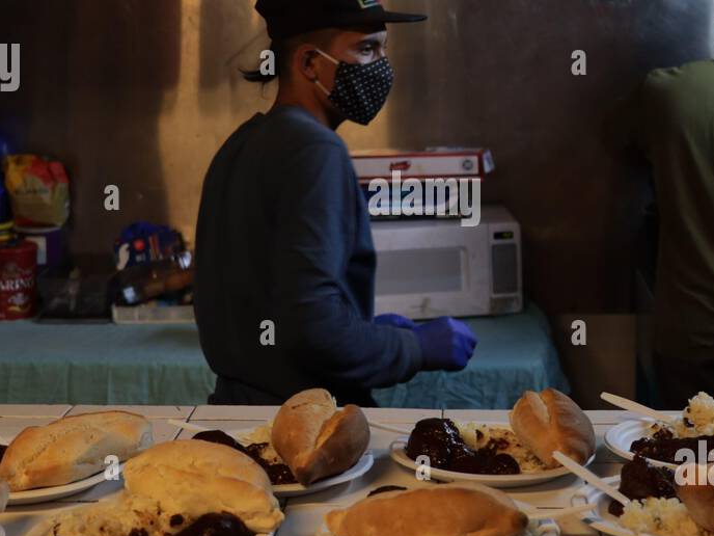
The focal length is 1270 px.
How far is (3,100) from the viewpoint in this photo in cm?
470

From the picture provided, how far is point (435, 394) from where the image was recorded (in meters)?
3.86

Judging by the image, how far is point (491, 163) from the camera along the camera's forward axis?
14.7 feet

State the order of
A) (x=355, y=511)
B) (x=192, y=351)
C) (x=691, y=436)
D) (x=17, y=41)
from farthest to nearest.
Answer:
(x=17, y=41) > (x=192, y=351) > (x=691, y=436) > (x=355, y=511)

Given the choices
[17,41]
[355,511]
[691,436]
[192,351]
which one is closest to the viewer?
[355,511]

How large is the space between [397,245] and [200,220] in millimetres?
1473

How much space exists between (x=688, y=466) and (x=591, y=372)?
10.2 feet

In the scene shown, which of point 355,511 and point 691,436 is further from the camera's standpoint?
point 691,436

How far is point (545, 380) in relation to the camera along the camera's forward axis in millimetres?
3905

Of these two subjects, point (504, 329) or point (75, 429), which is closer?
point (75, 429)

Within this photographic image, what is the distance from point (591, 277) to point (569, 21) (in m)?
0.94

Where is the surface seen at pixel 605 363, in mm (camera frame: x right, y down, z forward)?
(922, 352, 4675)

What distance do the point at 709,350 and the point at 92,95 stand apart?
237 cm

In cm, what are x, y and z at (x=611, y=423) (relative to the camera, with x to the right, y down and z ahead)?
(42, 26, 210)

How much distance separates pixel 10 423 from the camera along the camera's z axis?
213cm

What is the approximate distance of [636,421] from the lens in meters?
2.01

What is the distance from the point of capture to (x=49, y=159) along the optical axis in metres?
4.70

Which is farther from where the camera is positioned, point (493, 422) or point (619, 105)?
point (619, 105)

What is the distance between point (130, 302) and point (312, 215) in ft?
6.37

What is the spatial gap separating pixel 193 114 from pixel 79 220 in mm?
582

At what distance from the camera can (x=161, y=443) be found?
1.83m

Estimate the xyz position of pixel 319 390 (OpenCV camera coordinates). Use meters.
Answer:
(-0.06, 0.19, 1.96)

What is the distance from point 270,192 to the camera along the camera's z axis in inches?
100
